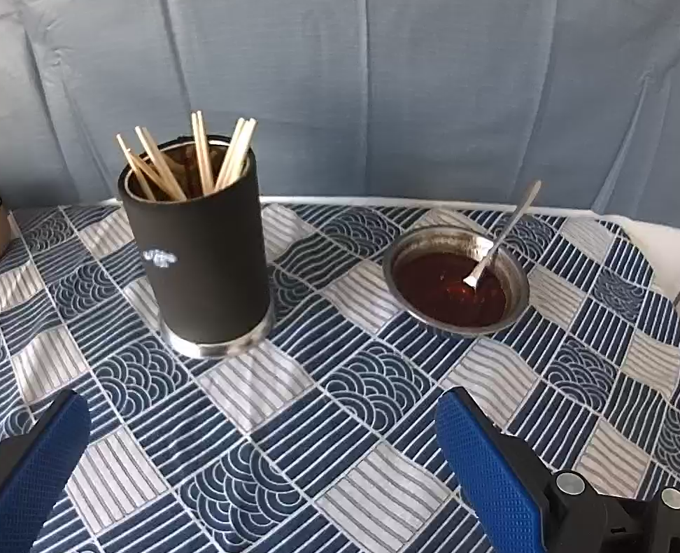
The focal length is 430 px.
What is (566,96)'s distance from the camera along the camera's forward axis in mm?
423

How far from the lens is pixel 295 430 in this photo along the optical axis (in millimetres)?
322

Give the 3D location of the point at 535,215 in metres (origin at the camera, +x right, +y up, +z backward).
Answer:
(0.266, 0.079, -0.533)

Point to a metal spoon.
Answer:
[502, 234]

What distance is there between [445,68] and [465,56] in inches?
1.06

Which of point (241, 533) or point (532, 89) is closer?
point (241, 533)

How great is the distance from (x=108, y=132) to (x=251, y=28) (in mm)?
226

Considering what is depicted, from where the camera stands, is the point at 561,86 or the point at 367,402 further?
the point at 561,86

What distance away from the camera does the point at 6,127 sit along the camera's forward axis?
0.43 m

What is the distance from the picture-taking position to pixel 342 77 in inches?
16.61

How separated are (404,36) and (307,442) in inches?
15.29

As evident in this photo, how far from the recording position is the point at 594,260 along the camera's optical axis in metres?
0.48

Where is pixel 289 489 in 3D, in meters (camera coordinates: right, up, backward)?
(-0.031, -0.155, -0.285)

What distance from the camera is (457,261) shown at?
1.453 feet

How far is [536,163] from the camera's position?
1.608 ft

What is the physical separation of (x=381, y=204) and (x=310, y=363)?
24.9cm

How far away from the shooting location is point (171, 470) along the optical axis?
28.6 cm

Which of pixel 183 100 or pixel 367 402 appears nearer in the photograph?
pixel 367 402
